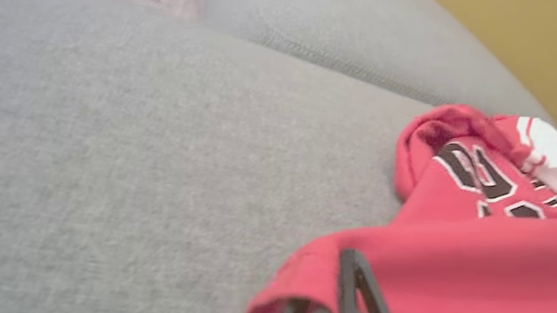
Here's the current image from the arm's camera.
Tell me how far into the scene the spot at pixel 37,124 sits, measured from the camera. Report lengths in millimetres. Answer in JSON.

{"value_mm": 176}

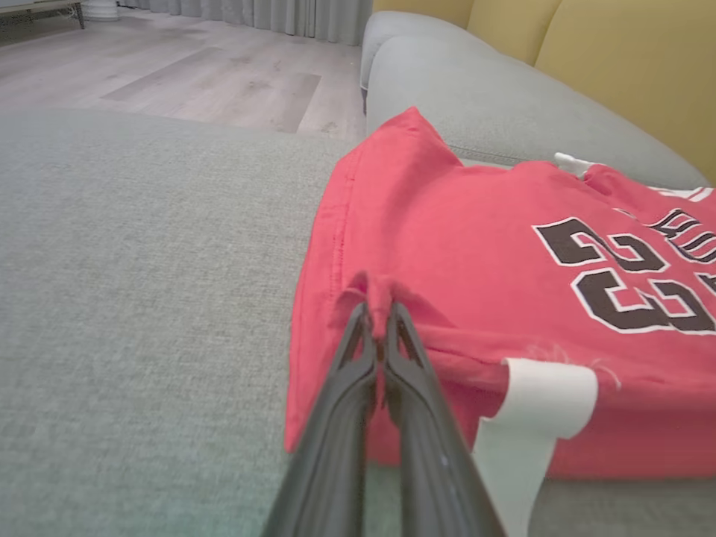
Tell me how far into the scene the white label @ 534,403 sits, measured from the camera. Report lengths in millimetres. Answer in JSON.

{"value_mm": 95}

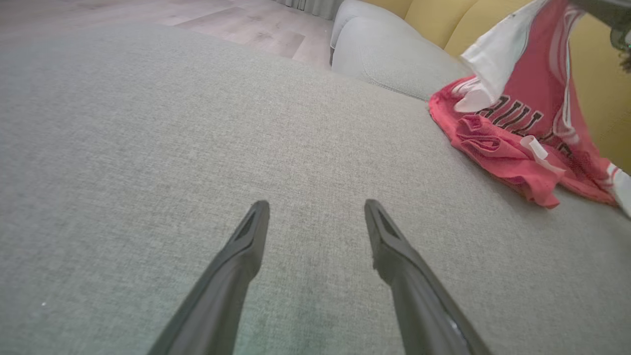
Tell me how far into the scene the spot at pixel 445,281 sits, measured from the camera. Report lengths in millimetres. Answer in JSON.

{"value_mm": 150}

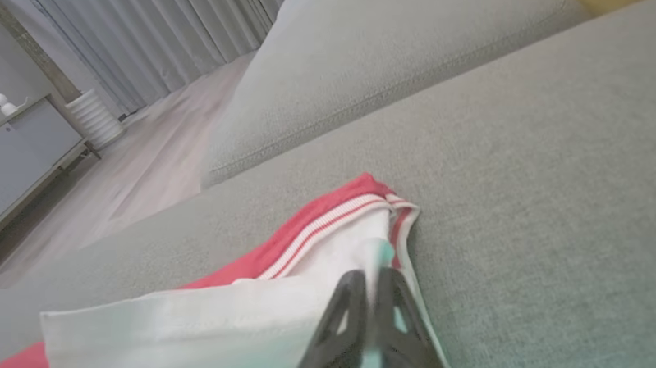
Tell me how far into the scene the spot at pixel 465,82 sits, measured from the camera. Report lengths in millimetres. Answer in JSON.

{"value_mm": 313}

